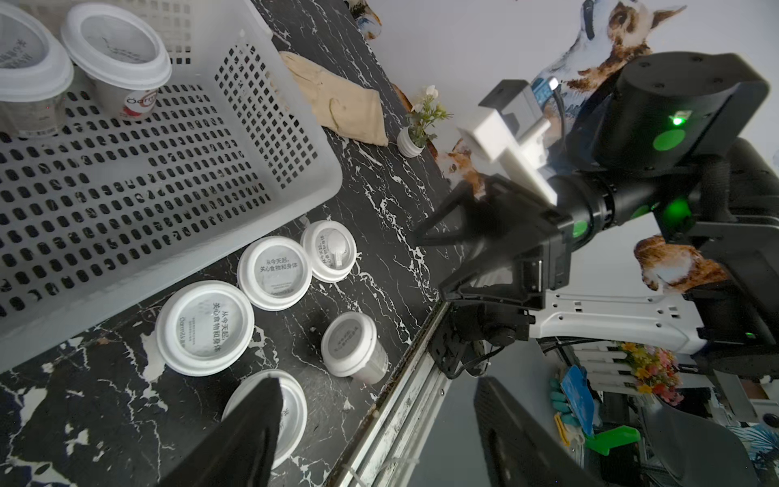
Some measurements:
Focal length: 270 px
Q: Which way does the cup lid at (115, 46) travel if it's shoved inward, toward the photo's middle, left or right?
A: Right.
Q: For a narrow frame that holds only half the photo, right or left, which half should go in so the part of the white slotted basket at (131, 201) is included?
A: Left.
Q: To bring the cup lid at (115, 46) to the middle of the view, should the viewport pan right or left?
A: Left.
